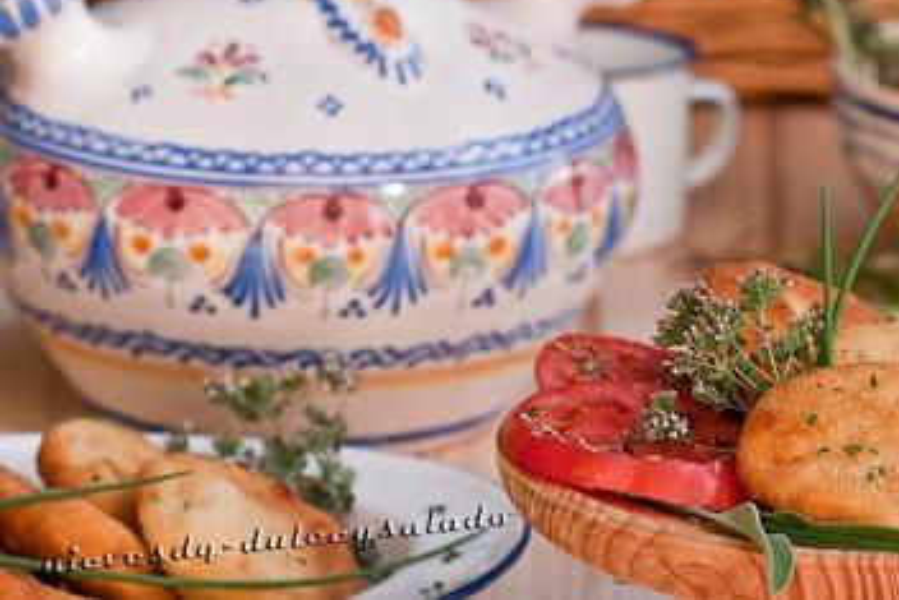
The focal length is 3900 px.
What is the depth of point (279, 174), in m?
1.374
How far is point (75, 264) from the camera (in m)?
1.396
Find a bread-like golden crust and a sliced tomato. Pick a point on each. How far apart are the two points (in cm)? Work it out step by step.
Bread-like golden crust: pixel (890, 453), depth ≈ 108.6 cm
Sliced tomato: pixel (609, 448), depth ≈ 110.7 cm
Difference in the image plane ≈ 7.8 cm
Depth difference = 110.7 − 108.6 = 2.1 cm
Straight-line distance = √(difference in the image plane² + depth difference²) = √(7.8² + 2.1²) = 8.1 cm
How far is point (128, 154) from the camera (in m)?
1.382
